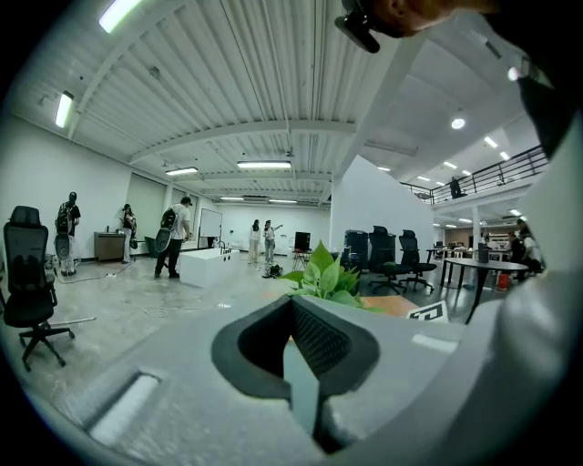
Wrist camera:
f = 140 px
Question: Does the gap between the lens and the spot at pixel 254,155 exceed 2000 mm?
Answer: yes

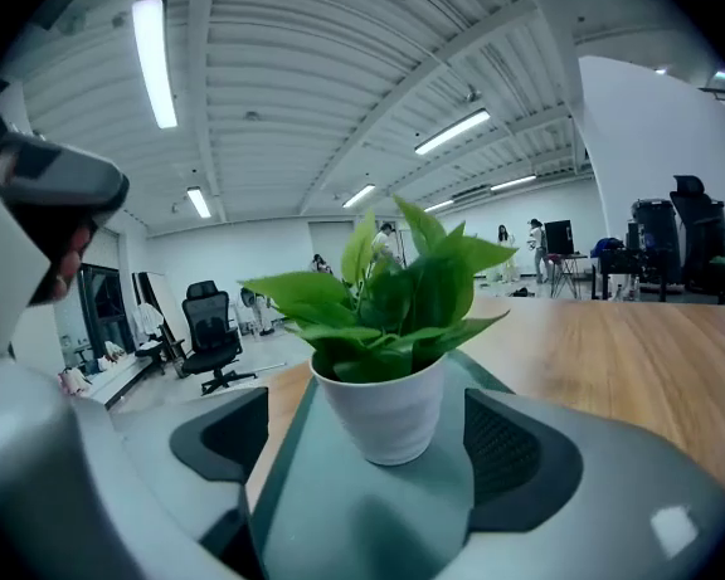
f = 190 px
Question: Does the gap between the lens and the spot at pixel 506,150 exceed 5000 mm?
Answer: no

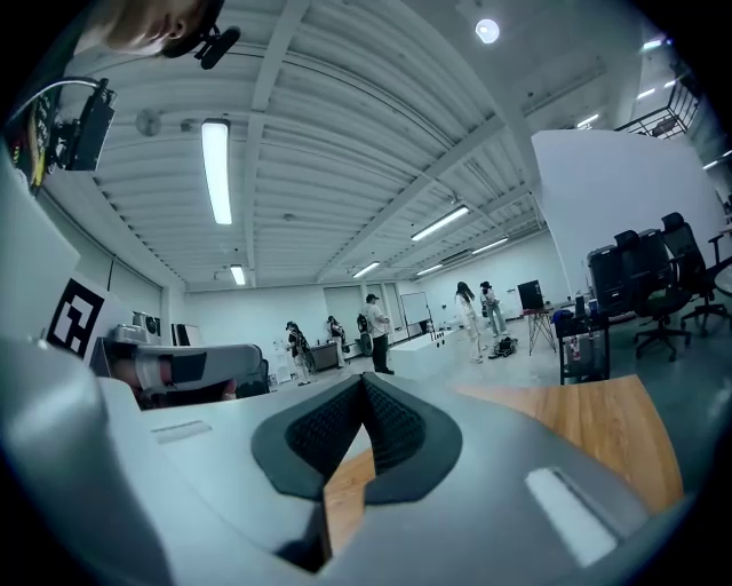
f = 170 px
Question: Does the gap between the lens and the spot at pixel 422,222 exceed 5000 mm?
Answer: no

